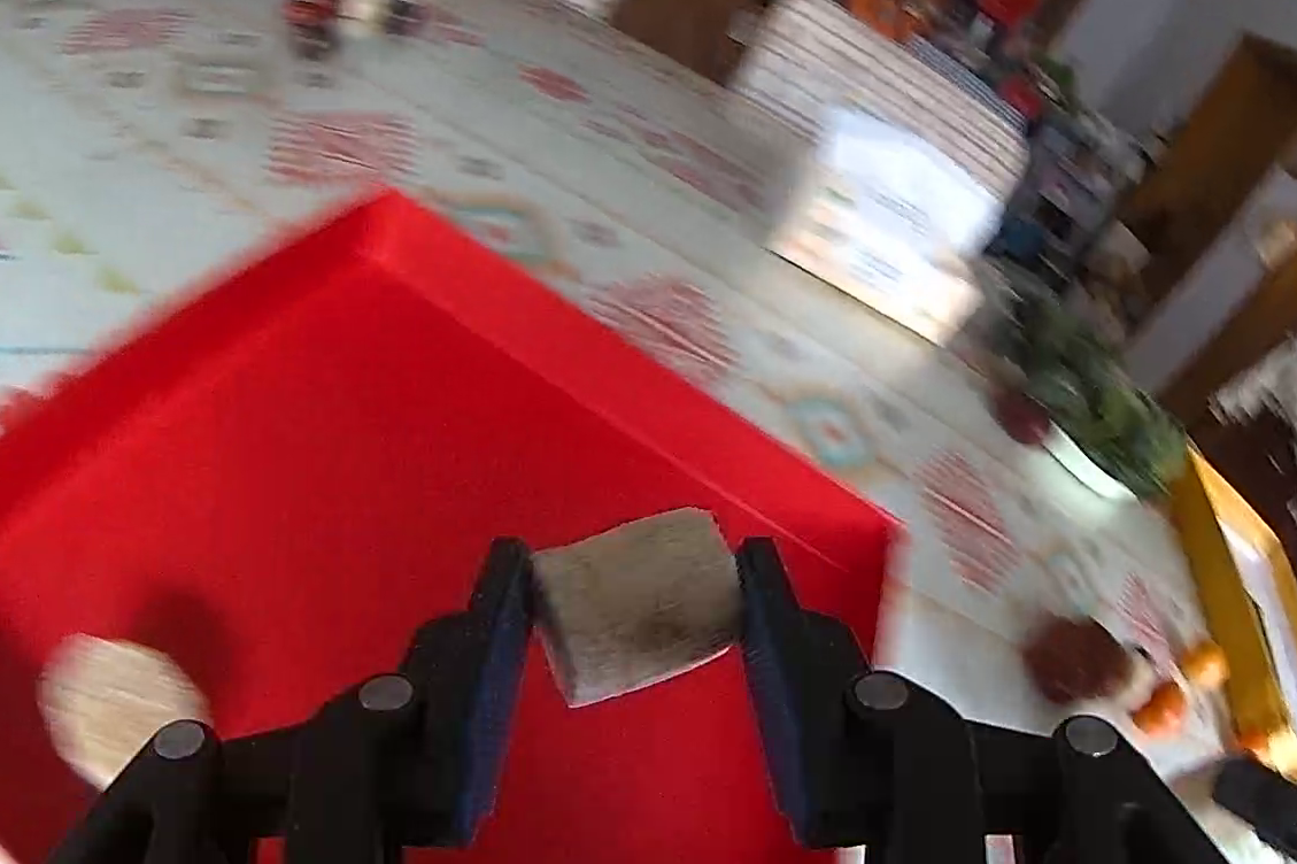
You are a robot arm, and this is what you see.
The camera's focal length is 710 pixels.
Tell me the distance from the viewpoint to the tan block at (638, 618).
10.5 cm
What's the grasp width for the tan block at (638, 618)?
3.2 cm
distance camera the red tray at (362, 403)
22.0 cm
